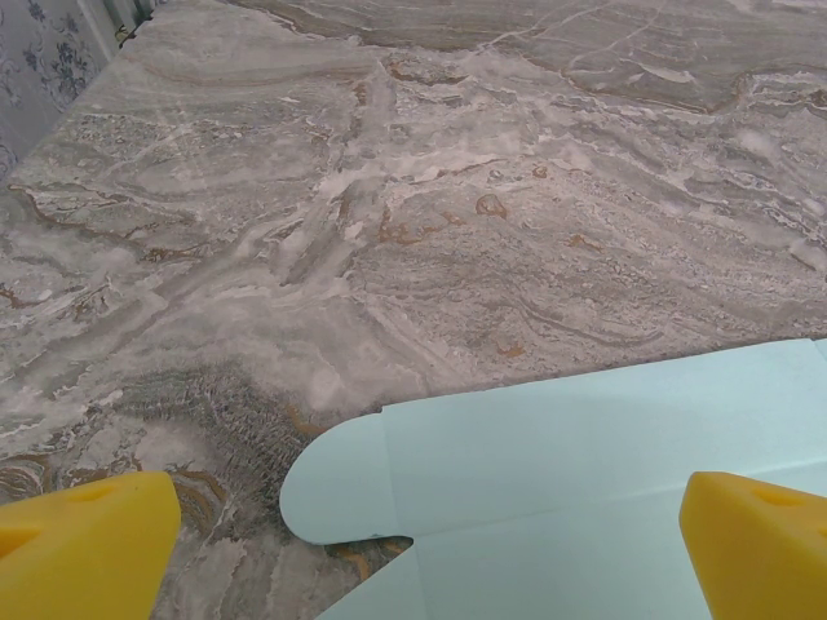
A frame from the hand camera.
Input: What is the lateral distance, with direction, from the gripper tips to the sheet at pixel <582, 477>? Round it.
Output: About 0.05 meters right, I think.
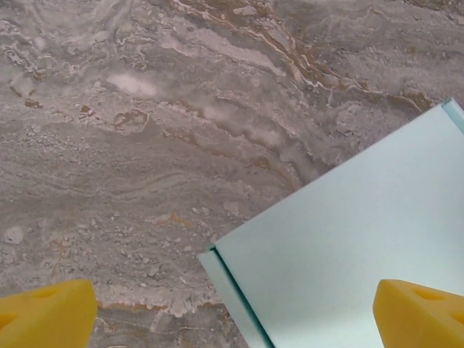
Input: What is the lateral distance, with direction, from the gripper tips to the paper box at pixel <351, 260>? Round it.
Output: About 0.05 meters right, I think.
